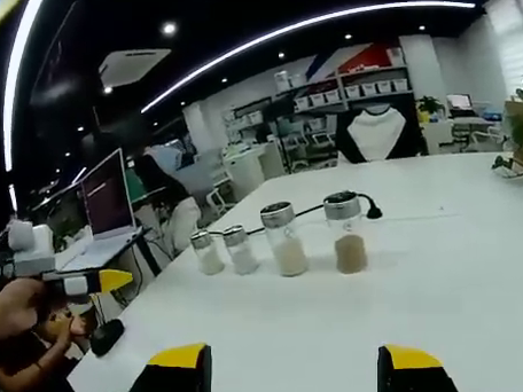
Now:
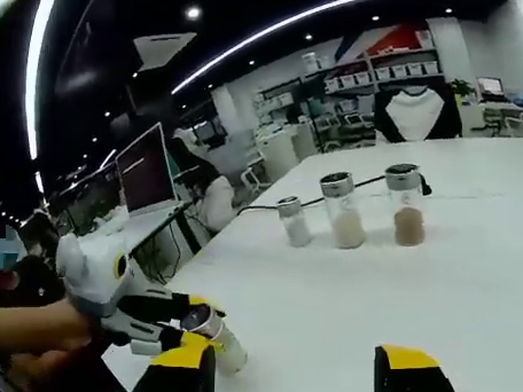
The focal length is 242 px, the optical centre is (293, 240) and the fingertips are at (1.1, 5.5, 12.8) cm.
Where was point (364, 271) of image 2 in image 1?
[305, 298]
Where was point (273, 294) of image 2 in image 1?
[216, 322]
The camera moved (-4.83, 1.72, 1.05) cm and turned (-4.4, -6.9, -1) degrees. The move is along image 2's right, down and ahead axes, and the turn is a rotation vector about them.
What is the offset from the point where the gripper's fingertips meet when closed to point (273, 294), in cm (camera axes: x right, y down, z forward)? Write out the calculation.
In image 1: (216, 322)
Lens distortion: too large to triangulate
Depth by eye ≈ 37.0 cm
Right of the camera ≈ -3.2 cm
Down from the camera ≈ 8.4 cm
From the fingertips = (right, down, depth) − fingertips = (-3.2, 8.4, 37.0) − (1.1, 5.5, 12.8) = (-4.3, 2.9, 24.2) cm
Would closing now pinch that exact spot? no
